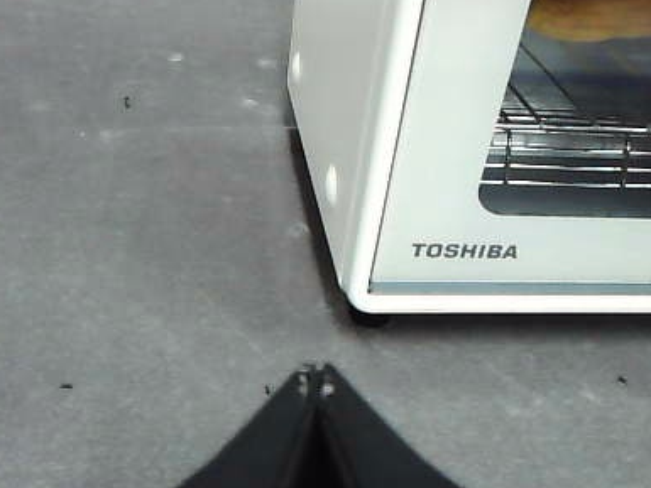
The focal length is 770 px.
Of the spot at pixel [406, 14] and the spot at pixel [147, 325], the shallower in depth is the spot at pixel [406, 14].
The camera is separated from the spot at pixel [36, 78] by 478 mm.
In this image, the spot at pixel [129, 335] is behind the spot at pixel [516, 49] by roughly 61 mm.
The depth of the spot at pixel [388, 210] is 266 mm.
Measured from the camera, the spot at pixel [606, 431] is 288 mm away.
